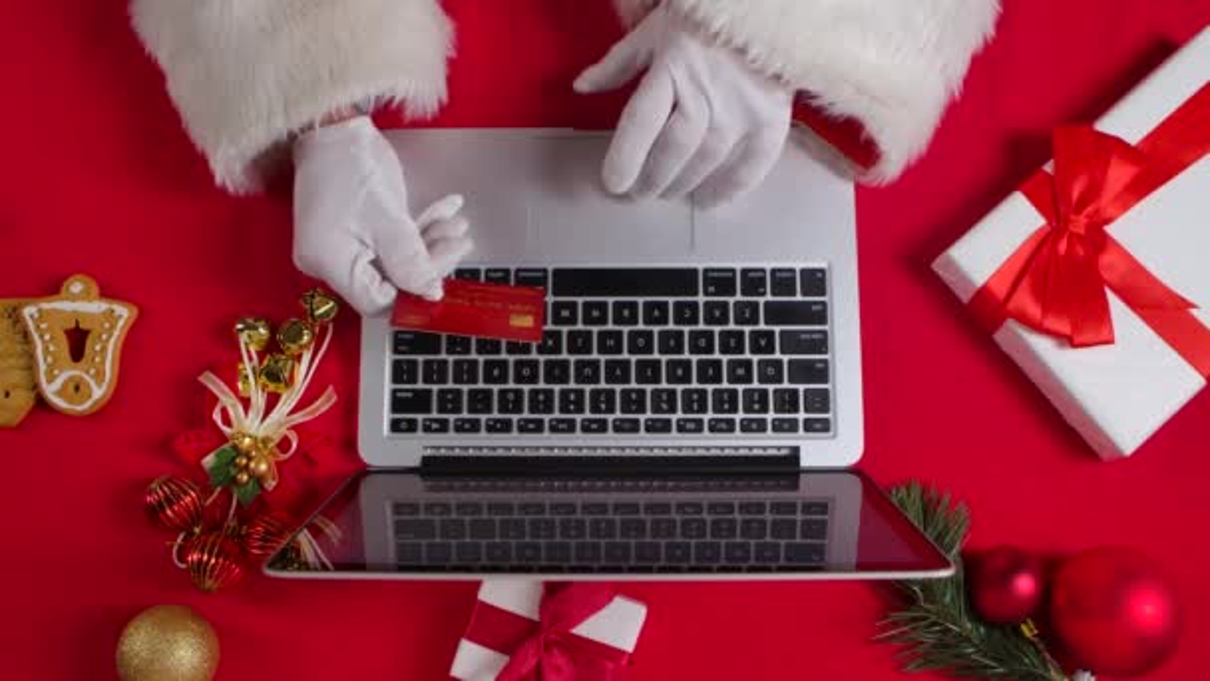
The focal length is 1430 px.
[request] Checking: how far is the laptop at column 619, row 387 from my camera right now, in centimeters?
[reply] 86.8 centimeters
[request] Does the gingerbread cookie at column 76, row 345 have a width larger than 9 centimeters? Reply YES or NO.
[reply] NO
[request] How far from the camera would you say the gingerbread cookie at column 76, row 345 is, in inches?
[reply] 35.8 inches
